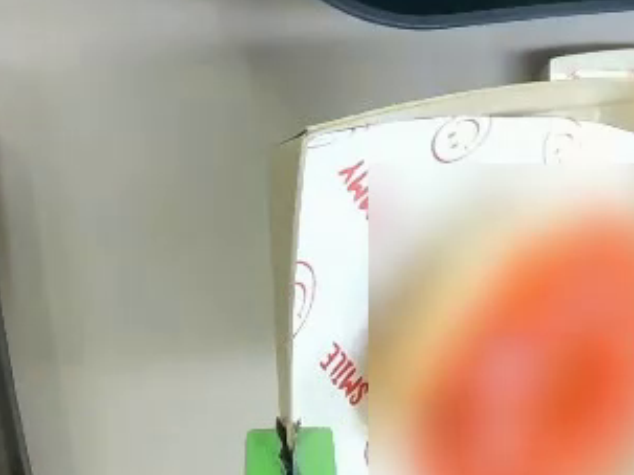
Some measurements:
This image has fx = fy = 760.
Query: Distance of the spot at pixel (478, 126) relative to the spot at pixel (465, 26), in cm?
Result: In the real scene, the spot at pixel (465, 26) and the spot at pixel (478, 126) are separated by 22.0 cm, point to point.
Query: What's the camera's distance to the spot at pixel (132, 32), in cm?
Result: In this image, the depth of the spot at pixel (132, 32) is roughly 35.0 cm.
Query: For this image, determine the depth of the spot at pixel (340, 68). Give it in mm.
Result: From the lens, the spot at pixel (340, 68) is about 369 mm away.
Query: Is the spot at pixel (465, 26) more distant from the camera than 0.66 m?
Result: nope
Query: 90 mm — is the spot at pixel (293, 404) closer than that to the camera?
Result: nope
